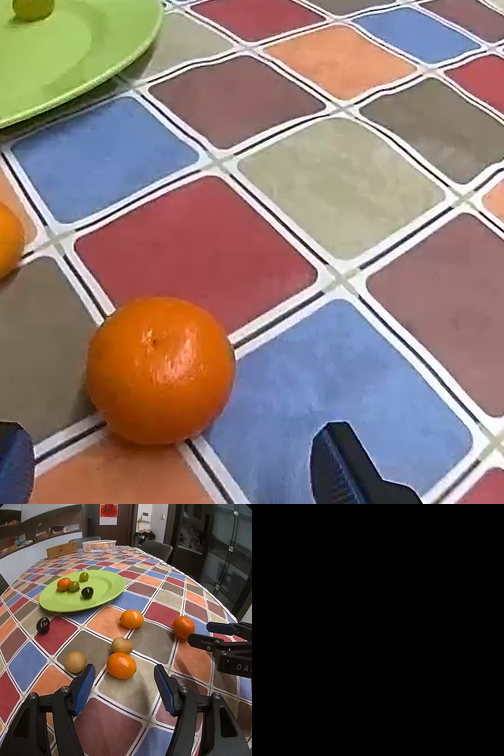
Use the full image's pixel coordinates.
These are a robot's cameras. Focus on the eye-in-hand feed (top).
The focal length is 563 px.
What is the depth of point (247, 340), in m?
0.176
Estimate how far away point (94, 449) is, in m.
0.156
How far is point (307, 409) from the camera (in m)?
0.159
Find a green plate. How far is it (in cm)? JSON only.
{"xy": [73, 35], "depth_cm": 31.3}
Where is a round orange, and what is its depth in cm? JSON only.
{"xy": [160, 370], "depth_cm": 13.6}
